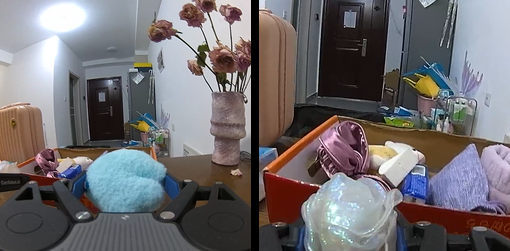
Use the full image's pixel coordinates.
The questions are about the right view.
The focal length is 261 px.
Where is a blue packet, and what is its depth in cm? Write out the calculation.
Pixel: (418, 183)
Edges: (403, 182), (428, 185)
Span in the image = √((428 - 403)² + (185 - 182)²) = 25 px
Physical span ≈ 2.6 cm
Distance = focal length · physical span / span in the image = 261 · 2.6 / 25 = 27.1 cm
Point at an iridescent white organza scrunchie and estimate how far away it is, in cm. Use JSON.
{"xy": [350, 220], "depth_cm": 10.7}
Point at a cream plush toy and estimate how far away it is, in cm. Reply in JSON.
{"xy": [399, 157], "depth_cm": 28.1}
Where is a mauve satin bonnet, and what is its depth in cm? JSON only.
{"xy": [343, 145], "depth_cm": 27.9}
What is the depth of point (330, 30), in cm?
425.5
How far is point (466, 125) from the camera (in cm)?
181.8
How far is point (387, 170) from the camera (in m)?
0.273
